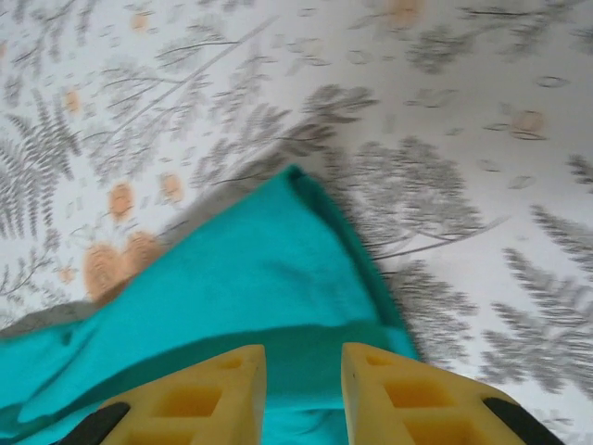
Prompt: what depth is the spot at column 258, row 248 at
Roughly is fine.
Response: 0.16 m

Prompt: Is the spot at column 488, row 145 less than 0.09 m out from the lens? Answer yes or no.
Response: No

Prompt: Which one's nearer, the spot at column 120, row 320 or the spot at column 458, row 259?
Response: The spot at column 458, row 259

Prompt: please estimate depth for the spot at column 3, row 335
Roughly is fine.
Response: 0.31 m

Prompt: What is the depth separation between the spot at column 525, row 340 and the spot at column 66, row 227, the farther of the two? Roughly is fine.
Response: 0.12 m

